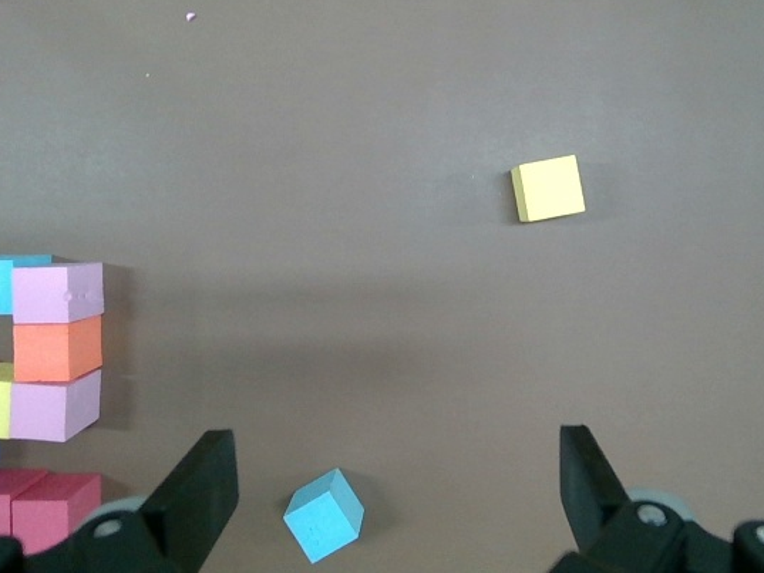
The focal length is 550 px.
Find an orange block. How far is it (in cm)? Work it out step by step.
Pixel: (51, 351)
Edges: (57, 324), (59, 381)
Size in pixels = √((59 - 57)² + (381 - 324)²) = 57 px
True size ≈ 6.1 cm
Distance = focal length × true size / size in pixels = 550 × 6.1 / 57 = 58.9 cm
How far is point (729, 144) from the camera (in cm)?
61.7
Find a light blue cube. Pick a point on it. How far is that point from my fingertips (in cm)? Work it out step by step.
Where the fingertips would meet: pixel (399, 434), depth ≈ 16.4 cm
Light blue cube: pixel (323, 516), depth ≈ 58.6 cm
Ahead = object depth - fingertip depth = 58.6 - 16.4 = 42.2 cm
Right of the fingertips ≈ -10.9 cm
Down from the fingertips ≈ 24.3 cm
Distance = √(ahead² + right² + down²) = √(42.2² + (-10.9)² + 24.3²) = 49.9 cm
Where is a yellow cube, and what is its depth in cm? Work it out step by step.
Pixel: (548, 185)
Edges: (542, 161), (553, 216)
Size in pixels = √((553 - 542)² + (216 - 161)²) = 56 px
True size ≈ 5.6 cm
Distance = focal length × true size / size in pixels = 550 × 5.6 / 56 = 55.0 cm
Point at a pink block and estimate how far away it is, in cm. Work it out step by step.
Pixel: (64, 292)
Edges: (58, 263), (58, 323)
Size in pixels = 323 - 263 = 60 px
True size ≈ 6.3 cm
Distance = focal length × true size / size in pixels = 550 × 6.3 / 60 = 57.8 cm
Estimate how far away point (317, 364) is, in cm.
63.6
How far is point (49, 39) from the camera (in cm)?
62.2
